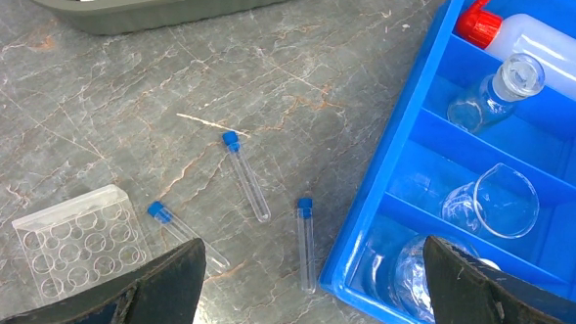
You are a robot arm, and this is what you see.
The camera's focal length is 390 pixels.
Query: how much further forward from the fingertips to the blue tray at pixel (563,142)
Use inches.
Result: 8.8 in from the fingertips.
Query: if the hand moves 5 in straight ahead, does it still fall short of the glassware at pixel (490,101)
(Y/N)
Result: Y
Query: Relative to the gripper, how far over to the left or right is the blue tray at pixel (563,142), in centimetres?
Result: Roughly 26.4 cm to the right.
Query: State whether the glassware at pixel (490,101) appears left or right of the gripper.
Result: Right, judging by the image.
